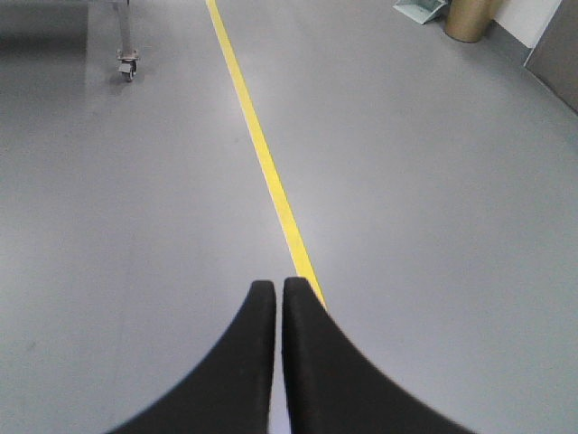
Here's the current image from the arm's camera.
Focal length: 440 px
Of the point at column 282, row 112 and the point at column 263, row 245, which sits deeper in the scene? Use a full sentence.
Answer: Ranking the point at column 282, row 112 and the point at column 263, row 245 by depth, the farther comes out as the point at column 282, row 112.
What distance separates the point at column 157, row 256 from the camera? Round it. Use a full sentence.
Answer: Measured from the camera, the point at column 157, row 256 is 1.2 m away.
Give me the depth of the point at column 92, row 122. Round it. Use a full sentence.
Answer: The range from the camera to the point at column 92, row 122 is 1.6 m.
Would you say the point at column 115, row 169 is behind the point at column 172, row 88, depth-wise, from the camera's view?
Answer: No.
What distance separates the point at column 105, row 401 from the camera? Round it. Use a full sentence.
Answer: Relative to the camera, the point at column 105, row 401 sits at a depth of 0.9 m.
Report the point-to-point distance between the point at column 105, row 401 and the point at column 92, row 122. Round it. Use a full sentence.
Answer: The distance from the point at column 105, row 401 to the point at column 92, row 122 is 1.0 m.
The point at column 157, row 256 is how far from the point at column 172, row 88? Round it. Use a full sentence.
Answer: A string stretched from the point at column 172, row 88 to the point at column 157, row 256 would measure 0.9 m.
